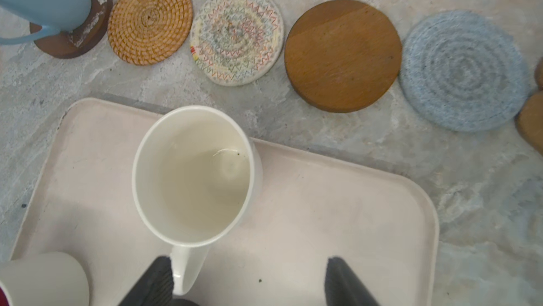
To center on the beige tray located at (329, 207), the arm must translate right.
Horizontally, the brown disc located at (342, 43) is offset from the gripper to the right.
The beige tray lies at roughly 250 mm from the camera.
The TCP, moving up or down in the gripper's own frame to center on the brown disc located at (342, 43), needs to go 21 mm up.
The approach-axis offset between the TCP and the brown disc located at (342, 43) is 210 mm.
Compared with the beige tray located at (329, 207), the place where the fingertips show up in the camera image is lower.
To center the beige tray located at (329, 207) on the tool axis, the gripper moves 75 mm to the right and 96 mm down.
